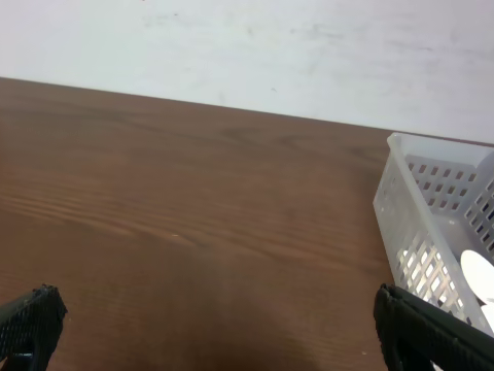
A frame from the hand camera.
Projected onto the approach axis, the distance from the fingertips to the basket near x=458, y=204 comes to 0.27 meters.
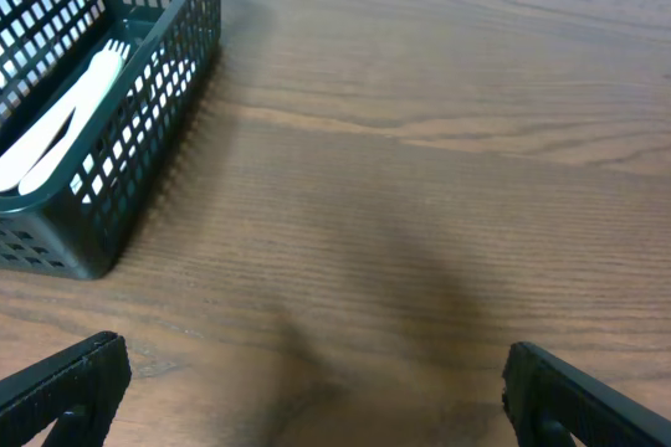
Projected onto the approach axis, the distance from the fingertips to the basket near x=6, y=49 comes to 0.22 meters.
